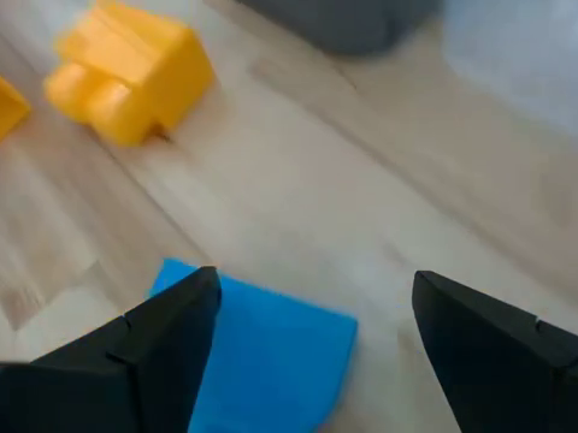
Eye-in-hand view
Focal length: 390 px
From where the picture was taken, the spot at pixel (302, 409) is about 10.5 centimetres away.
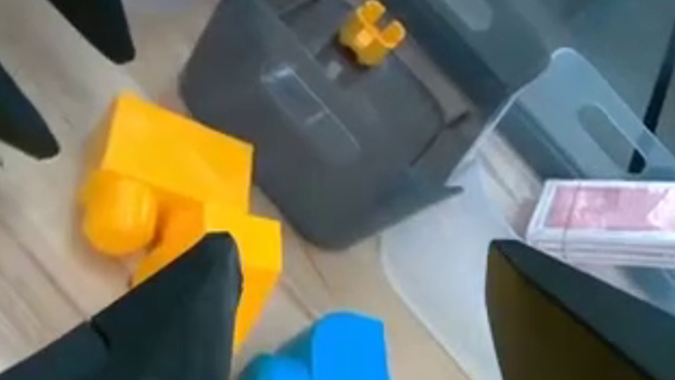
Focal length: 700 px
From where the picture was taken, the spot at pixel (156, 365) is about 6.7 centimetres away.
